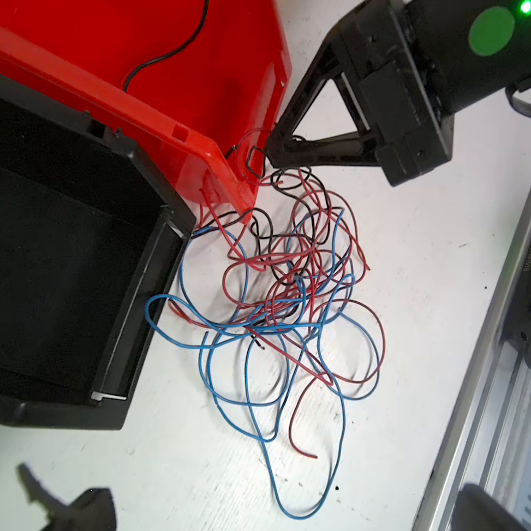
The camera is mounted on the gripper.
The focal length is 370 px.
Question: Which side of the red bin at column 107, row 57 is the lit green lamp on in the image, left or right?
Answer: right

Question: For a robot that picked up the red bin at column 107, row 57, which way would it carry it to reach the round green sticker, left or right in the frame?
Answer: right

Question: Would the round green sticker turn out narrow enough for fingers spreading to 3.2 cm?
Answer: yes

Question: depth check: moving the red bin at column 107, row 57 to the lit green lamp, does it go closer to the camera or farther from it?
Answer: closer

